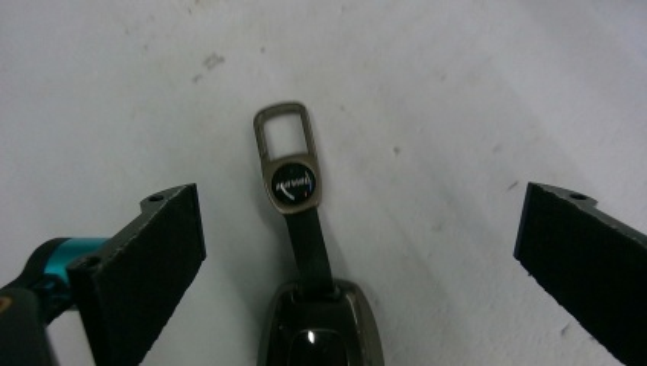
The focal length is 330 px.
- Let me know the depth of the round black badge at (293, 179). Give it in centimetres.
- 11.8 centimetres, roughly.
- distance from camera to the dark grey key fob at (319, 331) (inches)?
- The depth is 4.0 inches.
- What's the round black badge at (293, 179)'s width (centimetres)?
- Looks like 1.5 centimetres.
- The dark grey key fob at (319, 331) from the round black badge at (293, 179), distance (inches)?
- It's about 2.0 inches.
